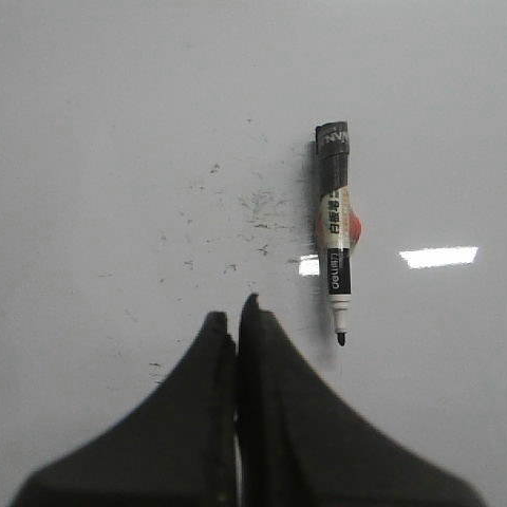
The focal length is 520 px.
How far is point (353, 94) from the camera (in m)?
0.355
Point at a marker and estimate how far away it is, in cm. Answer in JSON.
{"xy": [339, 227], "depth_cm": 31.7}
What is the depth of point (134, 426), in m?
0.069
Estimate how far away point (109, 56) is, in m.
0.365
